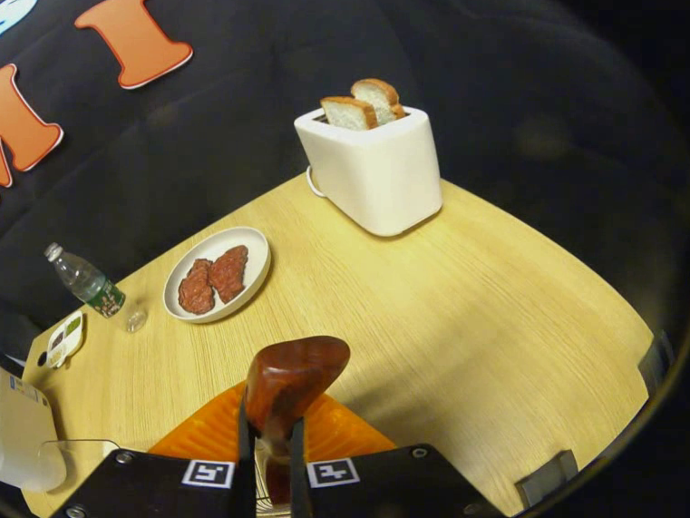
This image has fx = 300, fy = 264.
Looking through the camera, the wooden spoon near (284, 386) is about 8.0 centimetres away.
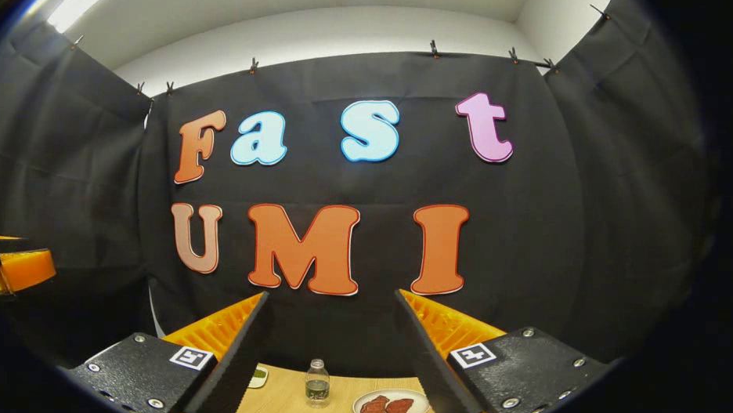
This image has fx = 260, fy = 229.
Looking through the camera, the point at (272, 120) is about 79.6 centimetres away.
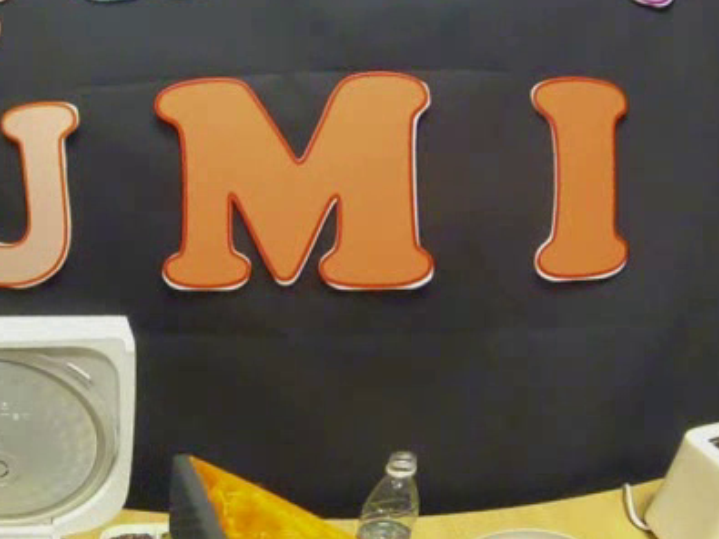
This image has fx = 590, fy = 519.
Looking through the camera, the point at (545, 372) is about 76.9 centimetres away.
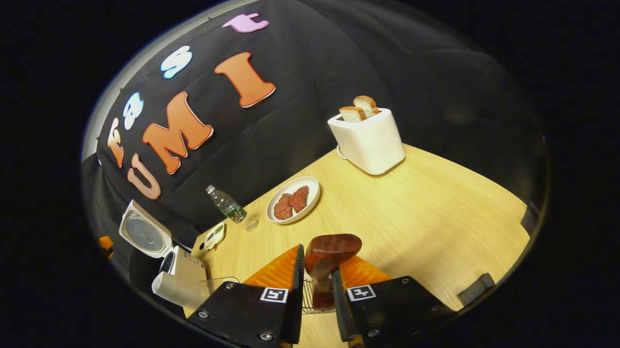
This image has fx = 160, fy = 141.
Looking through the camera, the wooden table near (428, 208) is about 22.6 centimetres away.
